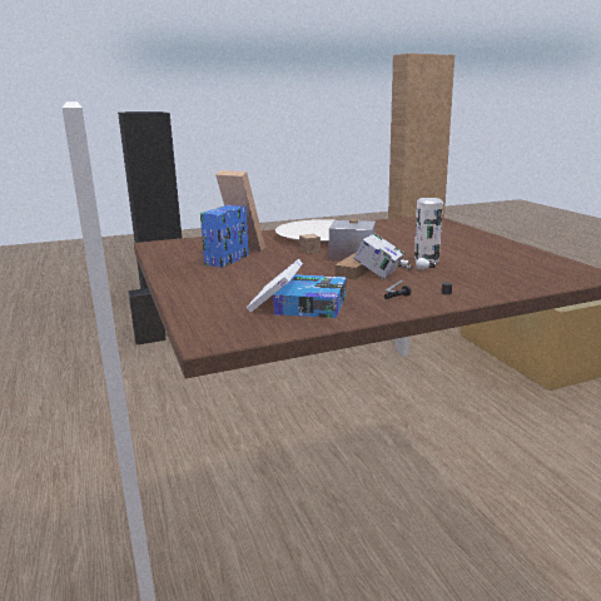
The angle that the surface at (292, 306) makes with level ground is 90°.
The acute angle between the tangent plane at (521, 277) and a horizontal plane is 0°.
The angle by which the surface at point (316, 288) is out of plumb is 90°.
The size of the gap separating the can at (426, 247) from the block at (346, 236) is 3.5 inches.
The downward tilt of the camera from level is 20°.
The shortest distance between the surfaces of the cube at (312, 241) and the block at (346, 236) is 1.1 inches.
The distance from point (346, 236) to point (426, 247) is 6.7 inches.
